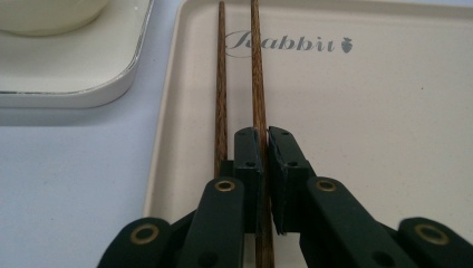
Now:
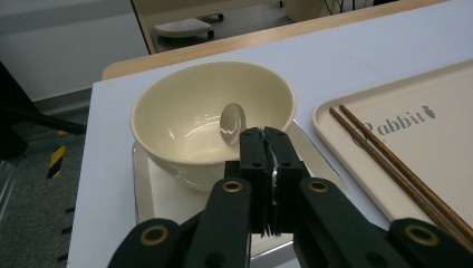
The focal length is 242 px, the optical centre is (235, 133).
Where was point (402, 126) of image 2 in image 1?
[296, 47]
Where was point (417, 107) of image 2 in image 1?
[337, 37]
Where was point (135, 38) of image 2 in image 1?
out of view
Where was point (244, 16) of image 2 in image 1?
out of view
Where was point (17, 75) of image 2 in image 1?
out of view
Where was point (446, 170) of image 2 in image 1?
[303, 104]
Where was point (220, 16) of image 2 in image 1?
out of view
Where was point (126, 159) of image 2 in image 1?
out of view
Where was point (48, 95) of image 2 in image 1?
out of view
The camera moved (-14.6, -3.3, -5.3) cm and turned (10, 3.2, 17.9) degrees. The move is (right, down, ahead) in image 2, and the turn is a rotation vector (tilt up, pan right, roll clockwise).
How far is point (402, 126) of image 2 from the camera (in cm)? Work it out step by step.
Same point in image 1: (296, 47)
Lens distortion: small
With the camera's turn undone = (296, 47) rotated by (-10, -3.2, -17.9) degrees = (258, 81)
Parallax in x = 258 - 402 = -144 px
Pixels from centre = 258 - 235 = 23 px
Depth = (focal length · move right - pixels from centre · move ahead) / parallax = (242 · (-14.6) - 23 · (-5.3)) / (-144) = (-3533.2 - (-121.9)) / (-144) = -3411.3 / (-144) = 23.7 cm
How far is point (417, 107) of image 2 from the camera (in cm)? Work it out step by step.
Same point in image 1: (337, 37)
Lens distortion: small
With the camera's turn undone = (337, 37) rotated by (-10, -3.2, -17.9) degrees = (291, 62)
Parallax in x = 291 - 417 = -126 px
Pixels from centre = 291 - 235 = 56 px
Depth = (focal length · move right - pixels from centre · move ahead) / parallax = (242 · (-14.6) - 56 · (-5.3)) / (-126) = (-3533.2 - (-296.8)) / (-126) = -3236.4 / (-126) = 25.7 cm
